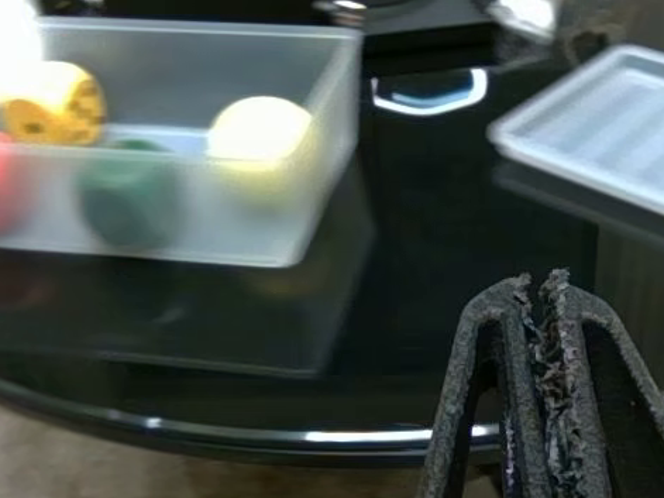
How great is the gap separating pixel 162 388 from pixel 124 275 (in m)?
0.105

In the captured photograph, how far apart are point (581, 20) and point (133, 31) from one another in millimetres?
375

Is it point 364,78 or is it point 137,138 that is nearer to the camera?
point 137,138

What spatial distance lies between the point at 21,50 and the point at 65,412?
1.309 ft

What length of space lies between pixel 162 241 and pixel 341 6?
32.4cm

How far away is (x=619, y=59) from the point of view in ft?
2.279

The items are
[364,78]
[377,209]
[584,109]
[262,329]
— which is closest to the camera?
[262,329]

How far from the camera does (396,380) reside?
0.462 meters

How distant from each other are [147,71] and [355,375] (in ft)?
1.019

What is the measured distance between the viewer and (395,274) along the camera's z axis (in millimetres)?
534

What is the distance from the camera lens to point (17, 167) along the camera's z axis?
21.56 inches

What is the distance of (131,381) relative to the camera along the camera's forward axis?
18.92 inches

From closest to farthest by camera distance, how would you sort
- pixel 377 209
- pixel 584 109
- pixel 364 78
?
1. pixel 377 209
2. pixel 584 109
3. pixel 364 78

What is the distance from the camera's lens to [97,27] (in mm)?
671

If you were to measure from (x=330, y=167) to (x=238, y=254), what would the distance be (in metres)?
0.087

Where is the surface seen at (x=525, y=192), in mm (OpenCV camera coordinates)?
(126, -37, 588)

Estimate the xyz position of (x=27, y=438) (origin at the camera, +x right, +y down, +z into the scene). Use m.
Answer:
(-0.331, 0.209, 1.053)

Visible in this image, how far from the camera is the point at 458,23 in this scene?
0.794 m

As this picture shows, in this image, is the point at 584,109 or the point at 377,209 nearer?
the point at 377,209

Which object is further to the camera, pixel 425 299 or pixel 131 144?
pixel 131 144

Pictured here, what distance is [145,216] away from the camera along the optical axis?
1.794 feet

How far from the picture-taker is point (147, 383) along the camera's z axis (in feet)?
1.573

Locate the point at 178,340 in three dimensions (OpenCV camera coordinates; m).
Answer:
(-0.080, 0.049, 0.505)
